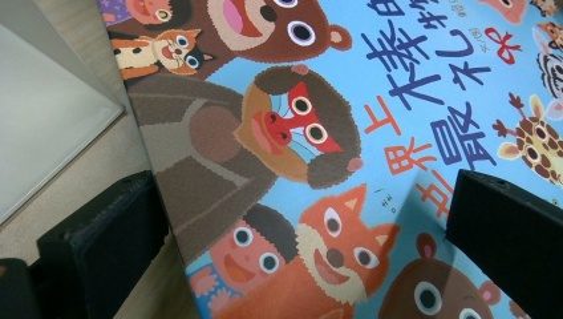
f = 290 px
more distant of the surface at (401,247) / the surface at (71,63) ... The surface at (71,63).
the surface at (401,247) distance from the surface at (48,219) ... 0.116 metres.
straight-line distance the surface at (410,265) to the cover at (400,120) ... 0.047 metres.
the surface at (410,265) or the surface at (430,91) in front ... The surface at (410,265).
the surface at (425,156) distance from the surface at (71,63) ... 0.132 metres.
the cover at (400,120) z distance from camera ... 0.100 metres.
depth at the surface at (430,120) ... 0.103 metres.
